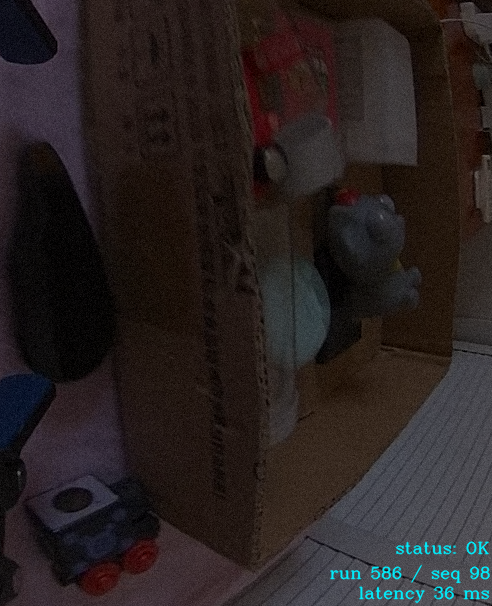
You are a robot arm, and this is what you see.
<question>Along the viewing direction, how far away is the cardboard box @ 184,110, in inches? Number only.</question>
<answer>5.0</answer>
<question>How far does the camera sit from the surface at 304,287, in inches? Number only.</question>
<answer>8.7</answer>
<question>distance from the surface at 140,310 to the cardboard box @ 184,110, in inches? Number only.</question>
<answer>2.8</answer>
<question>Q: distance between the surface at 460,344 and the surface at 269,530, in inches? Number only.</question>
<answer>45.2</answer>
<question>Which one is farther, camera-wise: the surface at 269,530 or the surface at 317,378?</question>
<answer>surface at 317,378</answer>
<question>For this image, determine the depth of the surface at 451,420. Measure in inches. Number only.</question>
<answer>34.5</answer>
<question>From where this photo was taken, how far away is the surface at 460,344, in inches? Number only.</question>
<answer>46.7</answer>
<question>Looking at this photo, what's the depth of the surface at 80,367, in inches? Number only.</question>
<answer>6.3</answer>
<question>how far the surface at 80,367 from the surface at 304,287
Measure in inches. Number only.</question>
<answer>4.2</answer>
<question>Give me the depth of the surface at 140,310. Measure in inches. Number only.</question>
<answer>6.4</answer>
